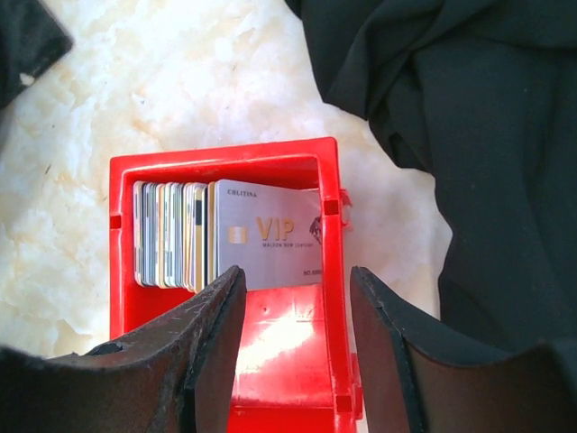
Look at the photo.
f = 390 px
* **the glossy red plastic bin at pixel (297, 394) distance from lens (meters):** 0.25
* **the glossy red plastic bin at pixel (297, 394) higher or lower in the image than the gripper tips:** lower
